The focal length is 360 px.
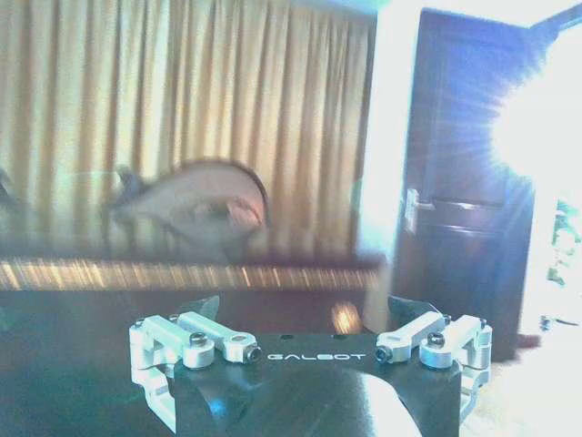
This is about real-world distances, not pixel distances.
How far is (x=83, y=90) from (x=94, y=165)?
477 millimetres

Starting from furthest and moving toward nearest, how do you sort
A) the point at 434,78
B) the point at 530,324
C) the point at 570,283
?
the point at 570,283 > the point at 530,324 > the point at 434,78

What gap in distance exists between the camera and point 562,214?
2.718 meters

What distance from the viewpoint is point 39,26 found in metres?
2.166

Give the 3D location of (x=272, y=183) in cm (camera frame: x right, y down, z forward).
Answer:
(-11.3, -28.3, 275.6)

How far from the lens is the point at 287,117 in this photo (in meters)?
2.768

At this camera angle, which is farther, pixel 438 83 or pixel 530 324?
pixel 530 324

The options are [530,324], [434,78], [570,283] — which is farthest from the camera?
[570,283]

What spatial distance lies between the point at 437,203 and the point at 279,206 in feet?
3.897

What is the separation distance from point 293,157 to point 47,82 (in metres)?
1.699

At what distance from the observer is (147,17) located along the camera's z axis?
2350mm

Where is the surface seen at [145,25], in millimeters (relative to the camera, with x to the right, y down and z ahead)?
(-946, -1299, 2348)

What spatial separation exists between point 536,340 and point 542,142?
138.5cm

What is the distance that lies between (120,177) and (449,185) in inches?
72.96

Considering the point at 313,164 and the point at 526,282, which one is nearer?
the point at 526,282

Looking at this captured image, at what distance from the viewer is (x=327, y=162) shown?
114.80 inches

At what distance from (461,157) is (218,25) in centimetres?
189.9

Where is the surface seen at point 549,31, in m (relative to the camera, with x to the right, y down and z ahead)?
(1.573, -1.129, 2.115)

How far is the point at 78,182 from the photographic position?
2.290m

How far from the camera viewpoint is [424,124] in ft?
6.655

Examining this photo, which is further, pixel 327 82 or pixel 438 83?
pixel 327 82

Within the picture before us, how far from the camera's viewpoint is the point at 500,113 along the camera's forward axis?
2093 millimetres

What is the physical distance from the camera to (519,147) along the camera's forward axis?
2122 mm
